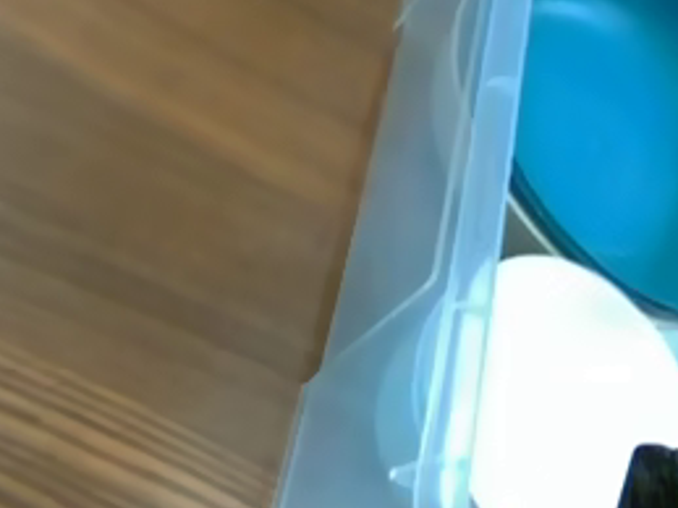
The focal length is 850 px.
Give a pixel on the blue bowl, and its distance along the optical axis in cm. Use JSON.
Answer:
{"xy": [660, 116], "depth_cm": 47.0}

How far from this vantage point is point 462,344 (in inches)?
8.98

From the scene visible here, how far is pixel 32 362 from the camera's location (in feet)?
0.983

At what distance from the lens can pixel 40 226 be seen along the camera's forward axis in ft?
1.046

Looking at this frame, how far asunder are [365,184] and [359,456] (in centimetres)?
16.1

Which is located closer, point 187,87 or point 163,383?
point 163,383

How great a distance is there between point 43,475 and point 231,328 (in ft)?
0.306

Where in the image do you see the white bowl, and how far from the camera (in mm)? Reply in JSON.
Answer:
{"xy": [569, 407], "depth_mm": 326}

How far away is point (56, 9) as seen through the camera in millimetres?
356

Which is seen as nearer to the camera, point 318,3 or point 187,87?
point 187,87

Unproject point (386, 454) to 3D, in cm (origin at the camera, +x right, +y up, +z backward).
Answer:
(1.2, -5.6, -25.0)

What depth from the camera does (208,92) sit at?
0.380 m

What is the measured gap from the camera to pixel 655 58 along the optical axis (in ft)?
1.539

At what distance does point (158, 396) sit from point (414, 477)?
13.0cm

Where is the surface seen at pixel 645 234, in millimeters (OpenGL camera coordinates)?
(150, 11, -450)

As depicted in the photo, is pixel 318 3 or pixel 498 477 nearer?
pixel 498 477

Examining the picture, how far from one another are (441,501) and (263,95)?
0.767 feet

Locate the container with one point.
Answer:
[422,315]

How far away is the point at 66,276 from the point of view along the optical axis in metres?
0.318

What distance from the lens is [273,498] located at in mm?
329
